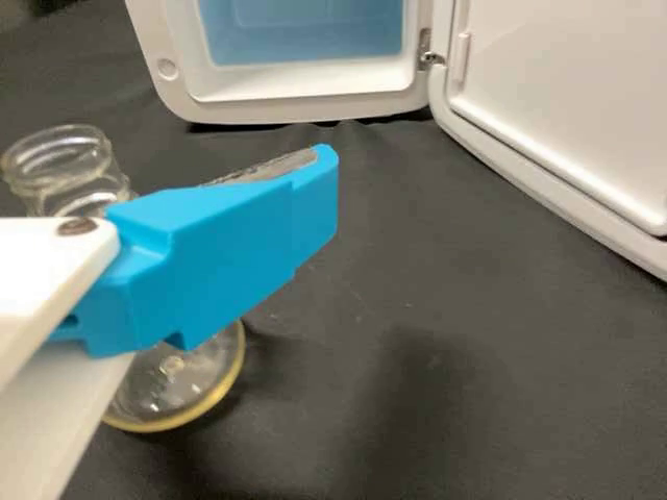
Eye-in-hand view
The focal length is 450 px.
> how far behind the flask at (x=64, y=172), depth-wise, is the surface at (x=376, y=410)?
65mm
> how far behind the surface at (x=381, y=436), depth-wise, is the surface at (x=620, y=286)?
51mm
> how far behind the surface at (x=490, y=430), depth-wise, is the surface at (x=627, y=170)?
42mm
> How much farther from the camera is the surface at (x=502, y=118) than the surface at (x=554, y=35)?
63mm
